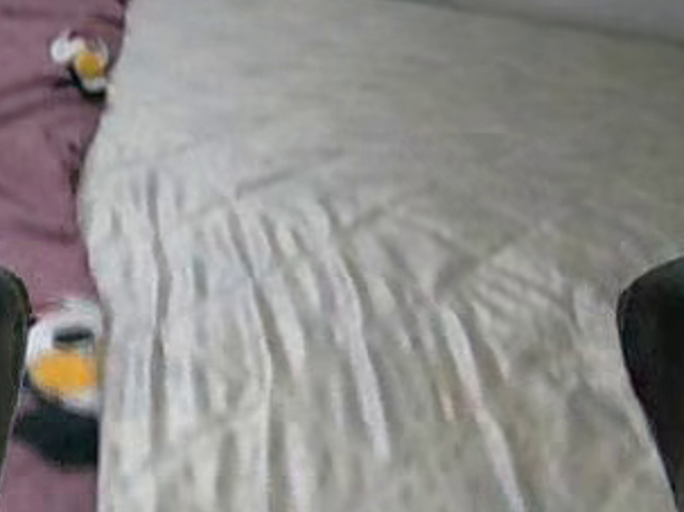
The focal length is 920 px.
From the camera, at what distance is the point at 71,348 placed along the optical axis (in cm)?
52.5

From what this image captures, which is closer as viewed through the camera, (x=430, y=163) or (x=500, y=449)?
(x=500, y=449)

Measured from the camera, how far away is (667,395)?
0.099 meters

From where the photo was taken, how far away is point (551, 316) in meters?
0.712

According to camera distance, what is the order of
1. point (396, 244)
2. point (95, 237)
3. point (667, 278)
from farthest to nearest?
point (396, 244) > point (95, 237) > point (667, 278)

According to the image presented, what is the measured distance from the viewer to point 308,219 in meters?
0.758

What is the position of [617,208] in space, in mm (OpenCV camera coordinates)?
(262, -46, 909)

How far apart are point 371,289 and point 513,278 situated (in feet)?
0.431

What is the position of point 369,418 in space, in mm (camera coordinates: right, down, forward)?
(15, 98, 563)

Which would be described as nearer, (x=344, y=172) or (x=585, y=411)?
(x=585, y=411)

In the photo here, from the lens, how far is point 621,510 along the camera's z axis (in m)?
0.542

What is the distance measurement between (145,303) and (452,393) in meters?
0.210

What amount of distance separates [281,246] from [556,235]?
263mm

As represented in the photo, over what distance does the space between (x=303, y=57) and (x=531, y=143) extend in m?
0.291

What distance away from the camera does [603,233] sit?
0.856 meters

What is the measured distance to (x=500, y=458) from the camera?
0.557 meters

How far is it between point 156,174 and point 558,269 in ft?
1.128

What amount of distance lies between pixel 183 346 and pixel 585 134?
65.0 cm

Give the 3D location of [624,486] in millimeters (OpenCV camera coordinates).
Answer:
(165, 135, 563)

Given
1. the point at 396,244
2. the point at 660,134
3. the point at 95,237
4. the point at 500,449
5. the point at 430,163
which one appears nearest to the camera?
the point at 500,449

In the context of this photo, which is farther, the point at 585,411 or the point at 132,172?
the point at 132,172

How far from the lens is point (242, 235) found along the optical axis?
0.714 metres

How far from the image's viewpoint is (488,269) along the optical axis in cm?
75.2
